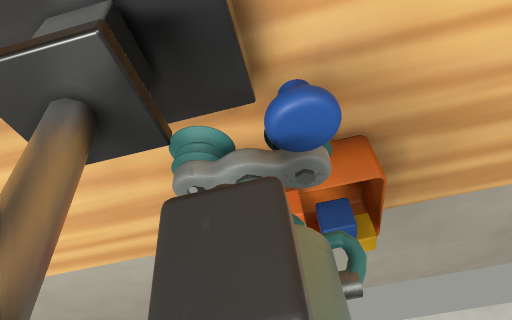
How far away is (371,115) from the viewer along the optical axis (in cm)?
26.8

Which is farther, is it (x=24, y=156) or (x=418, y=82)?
(x=418, y=82)

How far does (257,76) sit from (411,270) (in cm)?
294.6

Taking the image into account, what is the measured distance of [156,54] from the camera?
0.174 m

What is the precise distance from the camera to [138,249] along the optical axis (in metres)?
0.402

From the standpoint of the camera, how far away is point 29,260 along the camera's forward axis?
0.085 metres

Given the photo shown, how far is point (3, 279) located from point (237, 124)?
0.198 metres

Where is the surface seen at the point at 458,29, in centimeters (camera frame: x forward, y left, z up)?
(21.6, -13.9, 8.9)

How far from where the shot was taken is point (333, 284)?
91mm

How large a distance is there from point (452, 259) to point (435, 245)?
401mm

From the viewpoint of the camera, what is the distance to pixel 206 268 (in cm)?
6.5

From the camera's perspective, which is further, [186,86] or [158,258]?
[186,86]

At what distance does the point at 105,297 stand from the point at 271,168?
2863mm

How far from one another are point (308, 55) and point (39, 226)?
18.7 centimetres

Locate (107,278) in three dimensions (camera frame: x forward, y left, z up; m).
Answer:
(2.240, 1.054, -0.841)

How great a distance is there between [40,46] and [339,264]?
2576 millimetres

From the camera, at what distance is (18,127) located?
0.135 meters

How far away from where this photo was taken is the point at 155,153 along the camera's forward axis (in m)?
0.278

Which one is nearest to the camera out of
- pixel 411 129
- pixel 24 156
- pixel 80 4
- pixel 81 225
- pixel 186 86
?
pixel 24 156

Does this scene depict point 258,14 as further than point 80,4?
Yes

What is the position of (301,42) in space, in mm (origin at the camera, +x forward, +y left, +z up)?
(213, -31, 79)

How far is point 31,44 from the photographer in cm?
11.2

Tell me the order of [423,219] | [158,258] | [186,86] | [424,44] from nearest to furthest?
[158,258]
[186,86]
[424,44]
[423,219]
